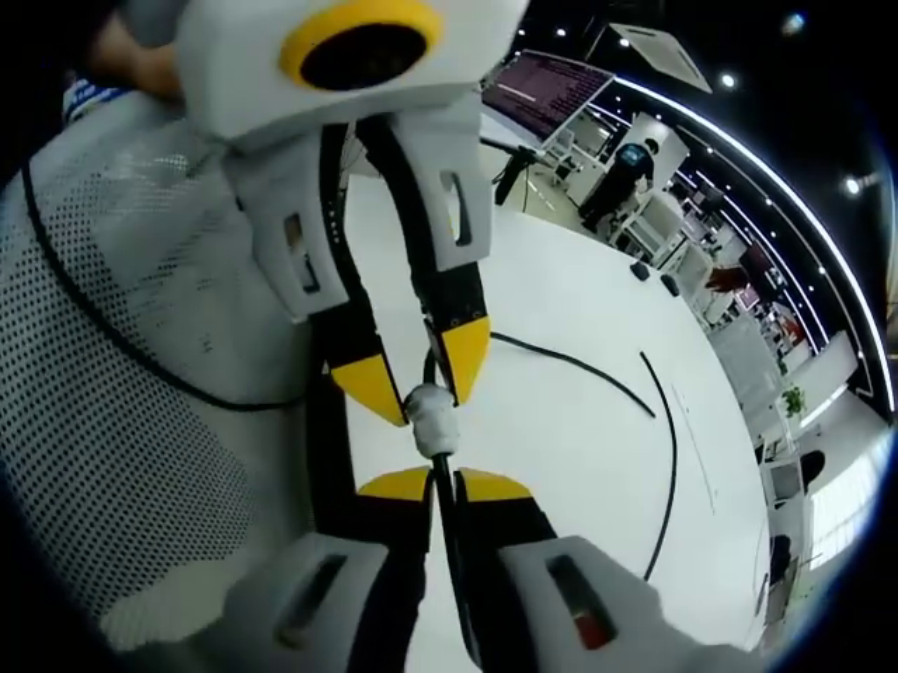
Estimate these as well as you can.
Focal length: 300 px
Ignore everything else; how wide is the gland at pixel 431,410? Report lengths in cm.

Approximately 1.9 centimeters.

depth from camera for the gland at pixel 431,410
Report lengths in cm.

About 11.9 centimeters.

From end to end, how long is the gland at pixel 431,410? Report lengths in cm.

About 3.1 centimeters.

